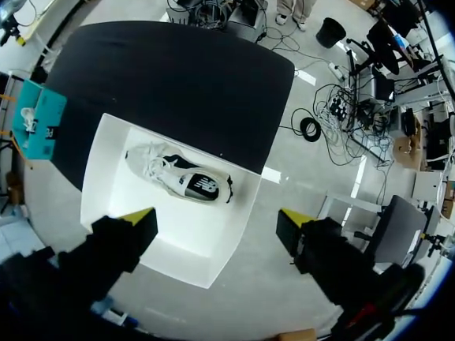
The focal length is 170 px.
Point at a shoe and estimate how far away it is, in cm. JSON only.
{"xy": [160, 164], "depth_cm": 37.2}
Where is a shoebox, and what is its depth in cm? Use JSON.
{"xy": [199, 236], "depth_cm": 44.3}
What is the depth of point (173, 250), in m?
0.419
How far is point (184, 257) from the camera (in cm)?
40.2
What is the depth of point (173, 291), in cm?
119.1
